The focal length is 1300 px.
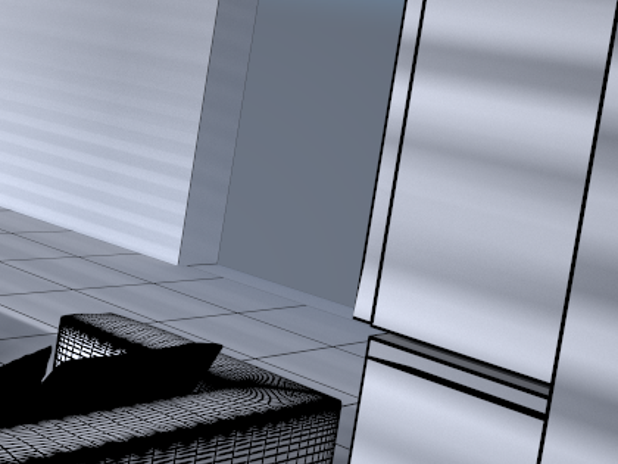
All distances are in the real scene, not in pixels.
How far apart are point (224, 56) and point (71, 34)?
121 centimetres

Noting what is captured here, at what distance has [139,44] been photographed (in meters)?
7.82

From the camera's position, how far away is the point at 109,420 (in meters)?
2.98

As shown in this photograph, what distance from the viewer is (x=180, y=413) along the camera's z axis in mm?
3112

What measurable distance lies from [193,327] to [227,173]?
5.84 feet

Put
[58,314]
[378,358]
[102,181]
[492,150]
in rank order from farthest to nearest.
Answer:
[102,181] → [58,314] → [378,358] → [492,150]

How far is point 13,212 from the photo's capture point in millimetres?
8466

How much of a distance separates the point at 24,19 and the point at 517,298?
762cm

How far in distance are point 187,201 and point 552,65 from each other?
254 inches

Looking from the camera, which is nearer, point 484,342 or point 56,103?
point 484,342

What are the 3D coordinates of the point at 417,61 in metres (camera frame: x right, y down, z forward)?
(0.11, -0.17, 1.32)

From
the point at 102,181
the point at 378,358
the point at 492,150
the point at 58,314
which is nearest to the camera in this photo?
the point at 492,150

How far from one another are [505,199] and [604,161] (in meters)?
0.26

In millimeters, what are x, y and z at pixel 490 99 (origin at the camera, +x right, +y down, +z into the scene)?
(174, -129, 1273)

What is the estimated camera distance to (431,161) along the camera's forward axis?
1.31 metres

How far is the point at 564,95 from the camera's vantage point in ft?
4.03

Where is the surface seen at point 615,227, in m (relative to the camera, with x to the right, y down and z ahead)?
(0.23, -0.01, 1.01)

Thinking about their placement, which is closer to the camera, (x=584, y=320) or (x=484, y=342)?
(x=584, y=320)

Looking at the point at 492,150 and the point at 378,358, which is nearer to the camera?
the point at 492,150

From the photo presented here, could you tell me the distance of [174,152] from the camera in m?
7.67

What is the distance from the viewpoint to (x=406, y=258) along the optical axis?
1334 millimetres

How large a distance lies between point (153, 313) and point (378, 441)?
16.8 ft

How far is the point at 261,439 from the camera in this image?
3.23 m
